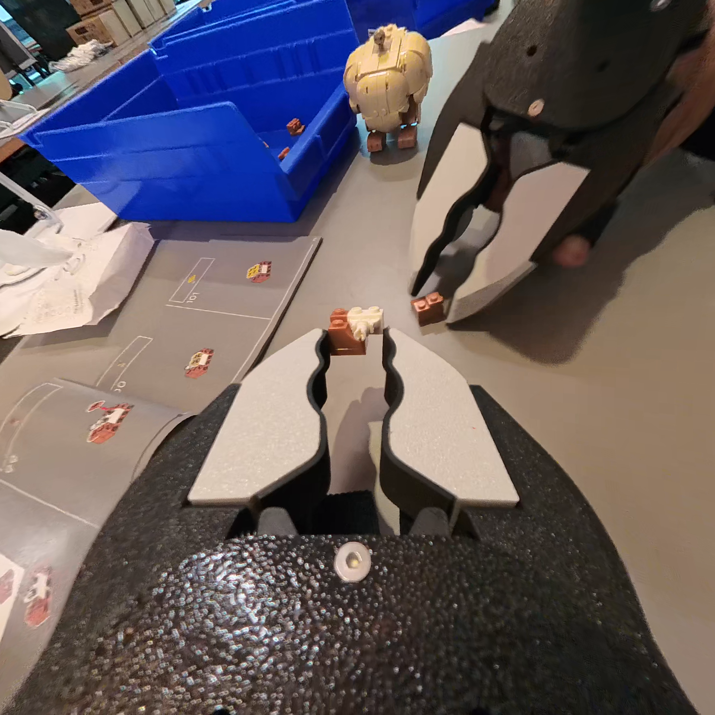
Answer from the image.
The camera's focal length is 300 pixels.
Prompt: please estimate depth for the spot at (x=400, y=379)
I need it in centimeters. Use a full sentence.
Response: From the look of it, the spot at (x=400, y=379) is 9.5 cm from the camera.

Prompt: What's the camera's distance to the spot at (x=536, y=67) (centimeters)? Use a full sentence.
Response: Looking through the camera, the spot at (x=536, y=67) is about 13.1 cm away.

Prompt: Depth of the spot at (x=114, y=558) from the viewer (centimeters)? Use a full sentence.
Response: The distance between the lens and the spot at (x=114, y=558) is 5.3 cm.

